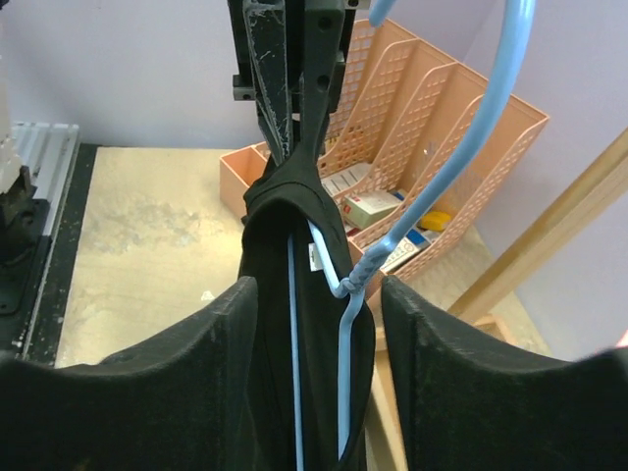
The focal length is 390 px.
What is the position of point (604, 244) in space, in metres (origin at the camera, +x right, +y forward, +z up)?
(0.400, 0.535, -0.006)

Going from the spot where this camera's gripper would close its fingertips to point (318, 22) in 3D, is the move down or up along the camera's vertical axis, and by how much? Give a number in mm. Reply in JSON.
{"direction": "up", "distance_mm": 132}

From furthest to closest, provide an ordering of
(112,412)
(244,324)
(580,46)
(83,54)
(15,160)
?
(83,54) → (580,46) → (15,160) → (244,324) → (112,412)

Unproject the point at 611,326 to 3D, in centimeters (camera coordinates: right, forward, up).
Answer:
(40.5, 52.8, -11.9)

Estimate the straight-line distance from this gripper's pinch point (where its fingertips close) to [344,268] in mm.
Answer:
14

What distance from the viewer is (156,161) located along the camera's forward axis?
70.8 cm

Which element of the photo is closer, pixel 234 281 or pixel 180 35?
pixel 234 281

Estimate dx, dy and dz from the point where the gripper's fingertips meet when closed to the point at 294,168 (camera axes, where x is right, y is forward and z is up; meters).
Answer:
(-0.012, 0.055, 0.054)

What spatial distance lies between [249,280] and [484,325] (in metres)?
0.536

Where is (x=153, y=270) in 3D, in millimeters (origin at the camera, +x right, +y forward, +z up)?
(-245, 563, -44)

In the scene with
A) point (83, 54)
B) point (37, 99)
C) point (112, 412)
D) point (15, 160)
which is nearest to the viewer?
point (112, 412)

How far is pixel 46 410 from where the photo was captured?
0.040 metres

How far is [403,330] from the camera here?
0.352 feet

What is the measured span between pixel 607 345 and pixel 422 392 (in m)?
0.596

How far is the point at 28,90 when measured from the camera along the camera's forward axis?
0.641m

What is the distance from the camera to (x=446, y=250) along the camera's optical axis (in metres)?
0.696

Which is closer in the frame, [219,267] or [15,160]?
[15,160]

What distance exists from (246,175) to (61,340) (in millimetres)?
364

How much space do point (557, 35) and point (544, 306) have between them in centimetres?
42.9

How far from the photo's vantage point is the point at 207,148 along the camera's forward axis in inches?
31.45

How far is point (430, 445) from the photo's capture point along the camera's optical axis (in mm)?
83

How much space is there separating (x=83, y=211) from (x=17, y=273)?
0.136 m

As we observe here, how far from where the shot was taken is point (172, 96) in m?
0.697

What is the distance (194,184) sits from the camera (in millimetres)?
690

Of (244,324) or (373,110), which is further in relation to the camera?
(373,110)

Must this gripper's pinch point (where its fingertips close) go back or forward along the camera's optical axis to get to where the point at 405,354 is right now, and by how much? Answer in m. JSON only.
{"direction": "back", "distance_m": 0.045}

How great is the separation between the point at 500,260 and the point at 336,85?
252 mm
